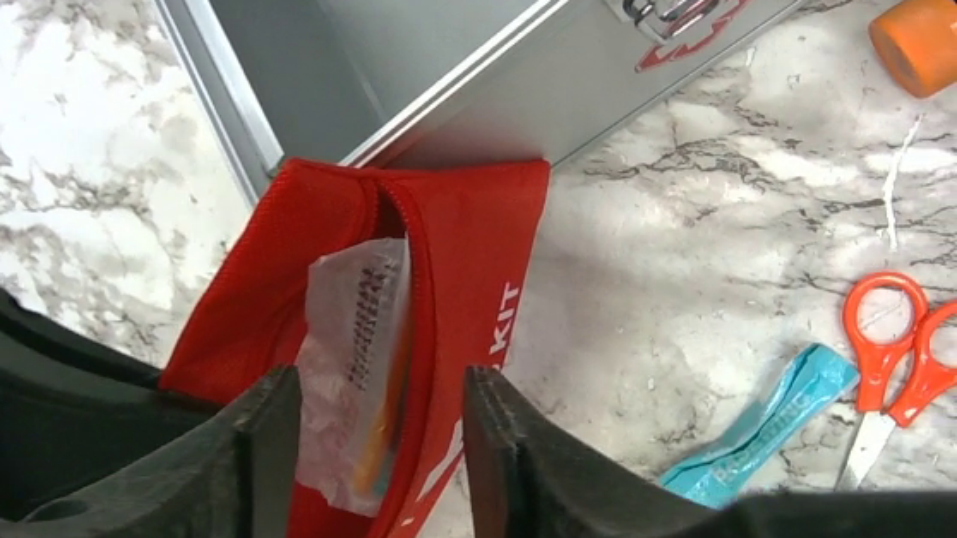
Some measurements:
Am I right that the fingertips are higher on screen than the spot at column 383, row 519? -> Yes
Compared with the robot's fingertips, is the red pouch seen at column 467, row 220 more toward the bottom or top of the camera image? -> Top
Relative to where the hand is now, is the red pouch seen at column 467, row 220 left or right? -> Right
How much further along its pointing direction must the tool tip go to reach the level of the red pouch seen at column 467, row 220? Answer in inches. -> 2.0 inches
